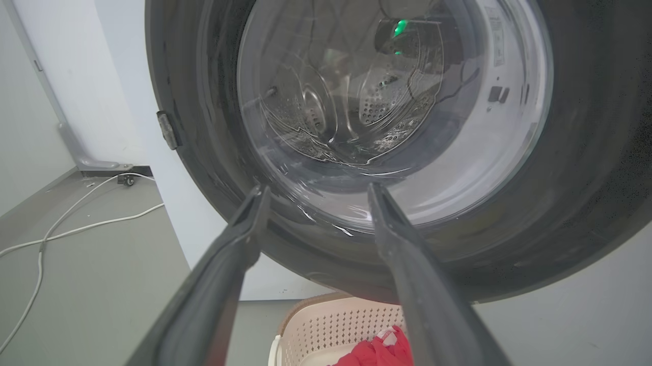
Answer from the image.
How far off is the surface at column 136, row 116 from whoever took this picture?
~32.5 centimetres

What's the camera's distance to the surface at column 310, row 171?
~40.9 centimetres

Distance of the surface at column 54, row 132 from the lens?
~87.4 centimetres

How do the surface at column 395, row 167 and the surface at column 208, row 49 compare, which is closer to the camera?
the surface at column 208, row 49

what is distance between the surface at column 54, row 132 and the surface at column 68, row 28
~38.4 centimetres

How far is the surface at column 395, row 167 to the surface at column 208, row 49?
~31.3 centimetres

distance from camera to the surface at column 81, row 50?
~77.2 centimetres

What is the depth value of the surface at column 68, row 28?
~73.6 centimetres

